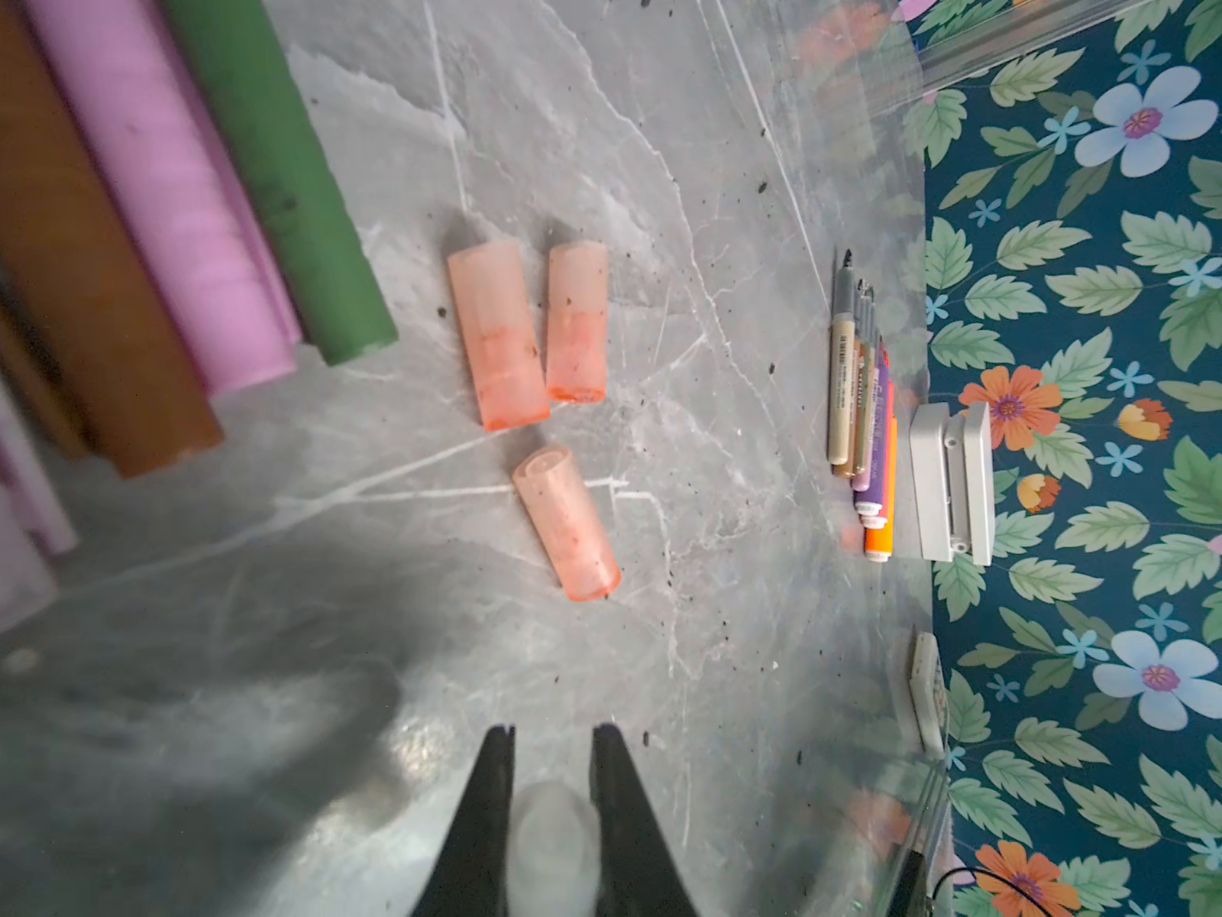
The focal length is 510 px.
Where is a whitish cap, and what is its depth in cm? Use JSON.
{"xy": [552, 826], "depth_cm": 6.9}
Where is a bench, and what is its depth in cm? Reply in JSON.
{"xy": [688, 199], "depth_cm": 18.9}
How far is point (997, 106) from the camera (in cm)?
56.6
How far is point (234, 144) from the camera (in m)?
0.072
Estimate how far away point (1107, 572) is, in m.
0.526
